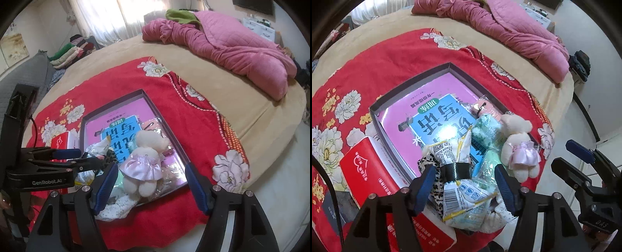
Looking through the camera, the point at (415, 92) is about 24 centimeters away.
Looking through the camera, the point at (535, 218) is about 5 centimeters away.
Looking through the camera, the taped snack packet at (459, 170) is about 13 centimeters away.
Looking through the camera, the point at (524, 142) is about 15 centimeters away.
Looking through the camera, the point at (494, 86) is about 29 centimeters away.
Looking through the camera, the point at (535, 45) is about 35 centimeters away.
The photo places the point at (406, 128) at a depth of 21 centimeters.
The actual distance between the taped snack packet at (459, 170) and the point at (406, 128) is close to 15 centimeters.
